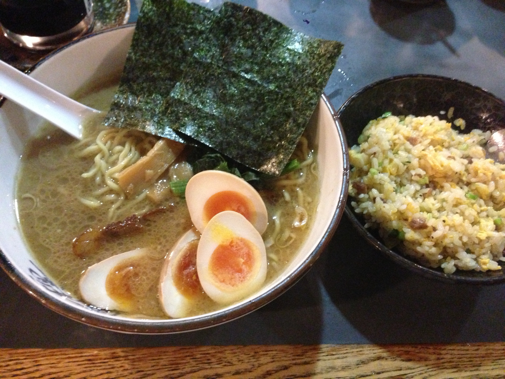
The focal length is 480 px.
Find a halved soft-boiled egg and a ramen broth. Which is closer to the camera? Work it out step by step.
Halved soft-boiled egg: at (230, 258), depth: about 26.9 cm
Ramen broth: at (157, 233), depth: about 30.1 cm
Comparison: 26.9 < 30.1
Closer to the camera: halved soft-boiled egg
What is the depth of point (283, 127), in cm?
30.7
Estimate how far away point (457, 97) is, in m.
0.354
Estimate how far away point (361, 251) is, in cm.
31.7
